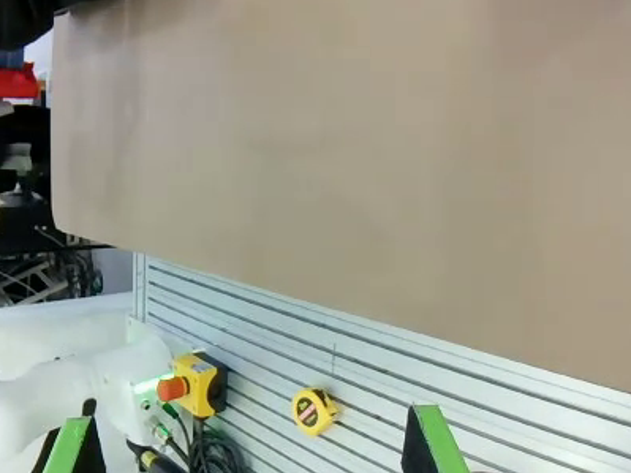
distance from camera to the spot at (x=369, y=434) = 0.679 m.
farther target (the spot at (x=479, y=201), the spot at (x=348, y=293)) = The spot at (x=348, y=293).
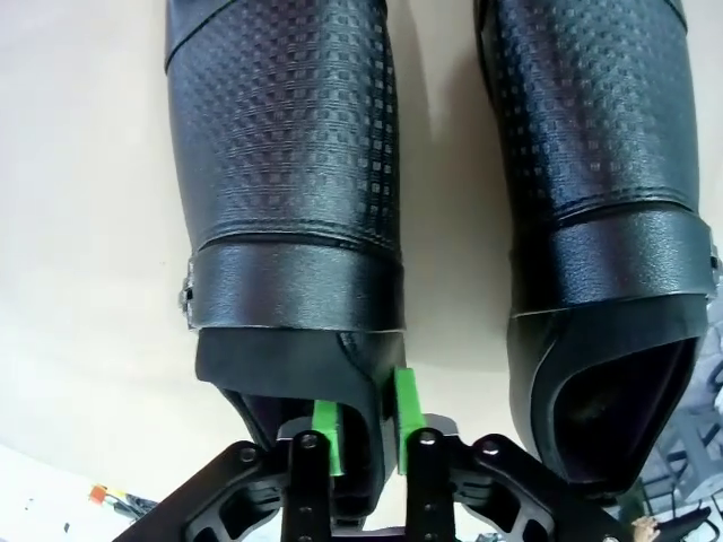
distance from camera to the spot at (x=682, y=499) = 1.580 m.
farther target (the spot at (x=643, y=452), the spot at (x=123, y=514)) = The spot at (x=123, y=514).
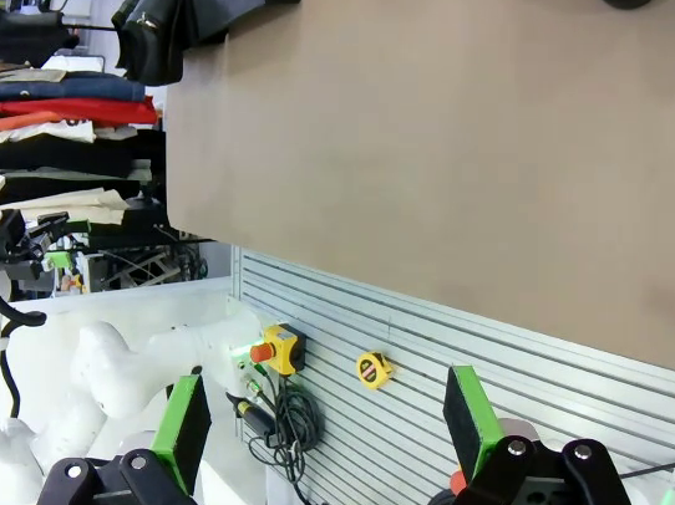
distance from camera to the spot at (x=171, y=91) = 0.966 m.
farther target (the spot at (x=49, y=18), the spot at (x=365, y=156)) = The spot at (x=49, y=18).
